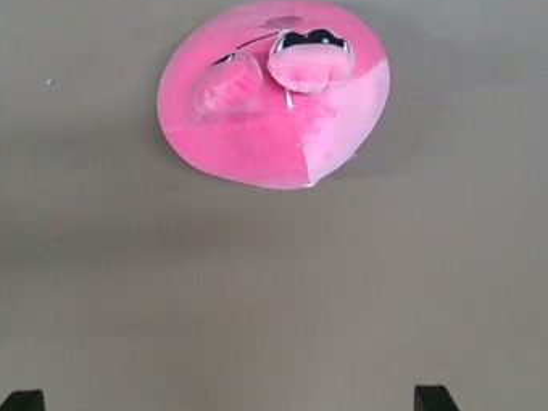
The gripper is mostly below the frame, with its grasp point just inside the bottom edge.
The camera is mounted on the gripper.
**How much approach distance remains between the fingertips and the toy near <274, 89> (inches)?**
10.7

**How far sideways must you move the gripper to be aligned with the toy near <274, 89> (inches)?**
0.6 to the right

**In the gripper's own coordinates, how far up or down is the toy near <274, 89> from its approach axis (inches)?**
3.3 up

